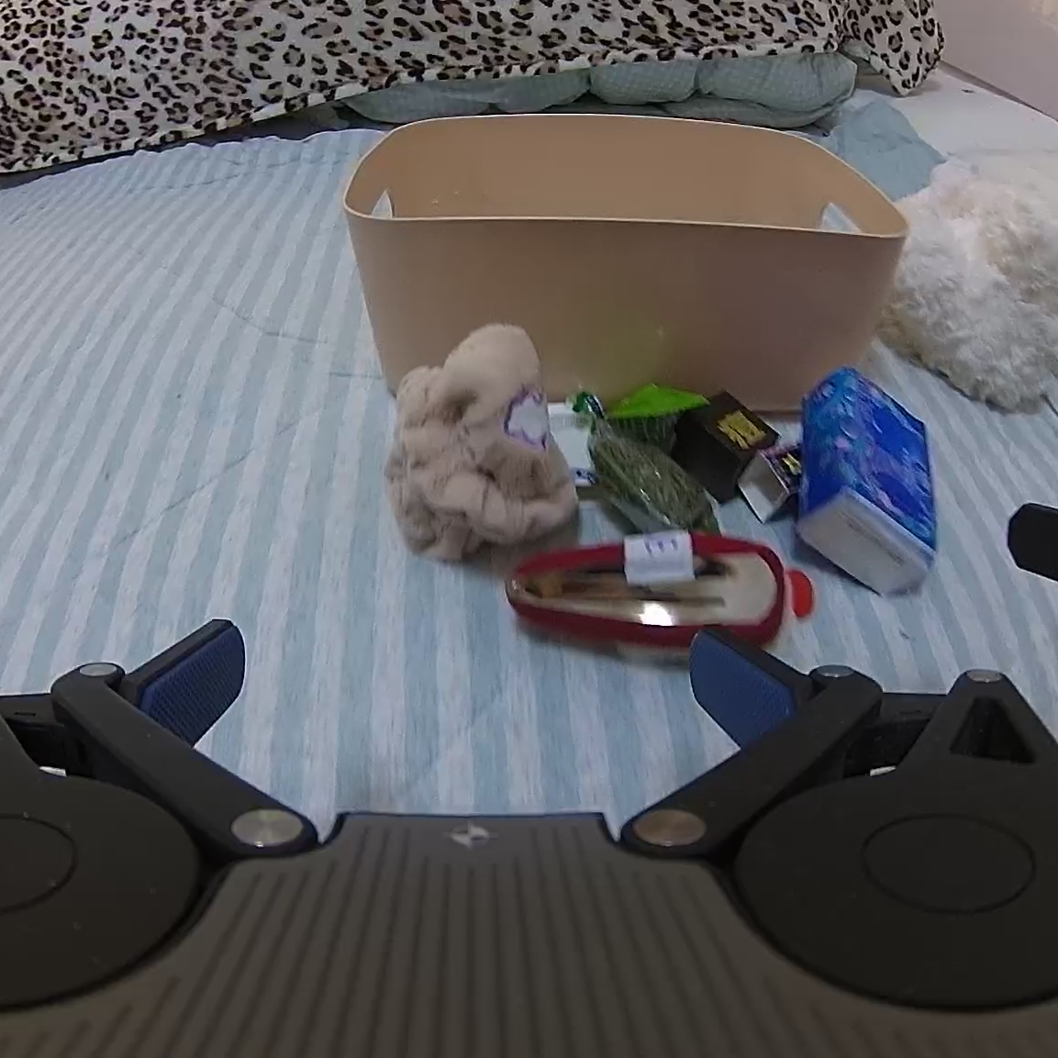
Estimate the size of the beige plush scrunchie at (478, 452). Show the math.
Physical span ~ 7.4 cm
Opposite edges: (444, 361), (498, 548)
Span in pixels = sqrt((498 - 444)**2 + (548 - 361)**2) = 195 px
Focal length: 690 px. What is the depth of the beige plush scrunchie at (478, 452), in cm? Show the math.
Distance from the camera = focal length * physical span / span in pixels = 690 * 7.4 / 195 = 26.2 cm
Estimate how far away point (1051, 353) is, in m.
0.319
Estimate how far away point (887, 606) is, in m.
0.266
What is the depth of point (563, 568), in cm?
24.8
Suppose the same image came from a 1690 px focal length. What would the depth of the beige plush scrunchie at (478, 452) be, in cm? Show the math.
Distance from the camera = focal length * physical span / span in pixels = 1690 * 7.4 / 195 = 64.1 cm
